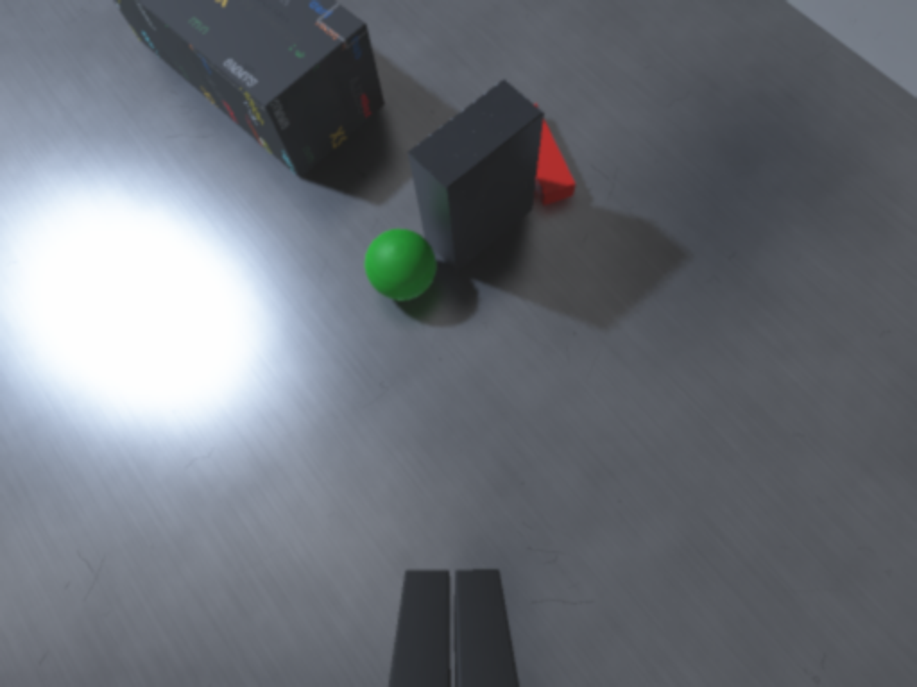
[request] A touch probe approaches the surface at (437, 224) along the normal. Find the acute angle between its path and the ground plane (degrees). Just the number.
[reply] 0
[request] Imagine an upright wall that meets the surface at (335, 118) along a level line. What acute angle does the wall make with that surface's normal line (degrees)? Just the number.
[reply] 90
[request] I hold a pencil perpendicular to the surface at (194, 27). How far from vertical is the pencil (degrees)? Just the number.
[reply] 0
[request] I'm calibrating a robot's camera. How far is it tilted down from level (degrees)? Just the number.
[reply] 71
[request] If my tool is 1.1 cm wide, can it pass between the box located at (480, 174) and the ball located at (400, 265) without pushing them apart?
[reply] no
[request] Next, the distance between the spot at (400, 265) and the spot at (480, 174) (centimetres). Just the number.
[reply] 7.1
